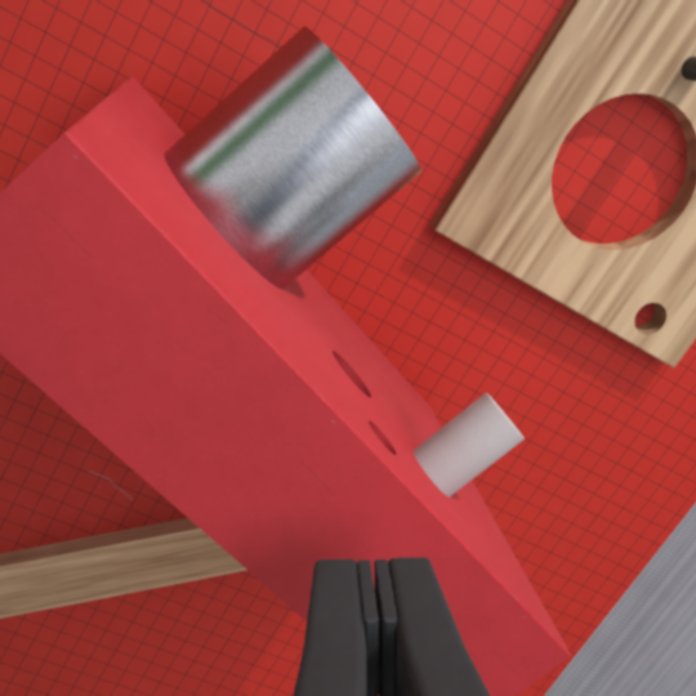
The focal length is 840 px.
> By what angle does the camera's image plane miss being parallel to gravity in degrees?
66°
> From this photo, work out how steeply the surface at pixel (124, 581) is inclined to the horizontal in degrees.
0°
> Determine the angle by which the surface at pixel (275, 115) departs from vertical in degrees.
52°
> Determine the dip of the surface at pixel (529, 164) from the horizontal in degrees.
0°
